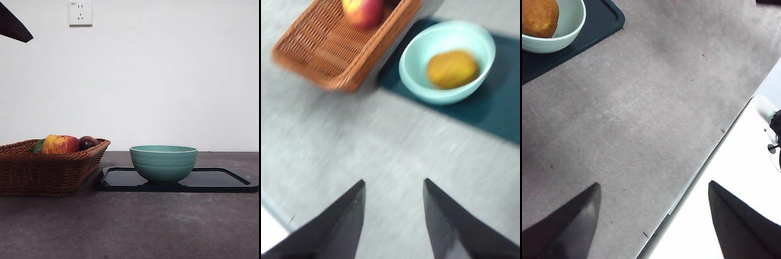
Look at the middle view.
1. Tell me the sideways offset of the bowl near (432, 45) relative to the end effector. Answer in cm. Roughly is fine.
right: 6
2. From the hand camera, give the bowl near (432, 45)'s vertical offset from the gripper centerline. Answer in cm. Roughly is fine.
up: 6
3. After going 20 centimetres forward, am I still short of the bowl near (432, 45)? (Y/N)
Y
